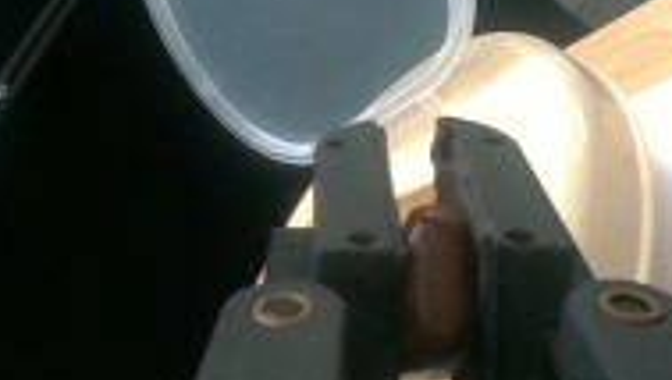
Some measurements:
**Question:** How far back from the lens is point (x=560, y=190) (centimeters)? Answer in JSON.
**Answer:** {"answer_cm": 17.9}

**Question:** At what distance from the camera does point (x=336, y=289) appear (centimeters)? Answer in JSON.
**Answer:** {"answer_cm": 8.2}

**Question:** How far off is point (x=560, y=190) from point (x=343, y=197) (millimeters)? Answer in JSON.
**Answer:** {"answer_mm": 100}

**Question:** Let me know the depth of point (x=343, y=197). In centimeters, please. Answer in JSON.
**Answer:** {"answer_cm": 9.2}

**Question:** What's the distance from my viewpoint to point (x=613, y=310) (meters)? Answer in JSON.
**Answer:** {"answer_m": 0.071}

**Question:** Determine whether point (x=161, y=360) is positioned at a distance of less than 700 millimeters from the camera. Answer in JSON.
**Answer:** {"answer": false}

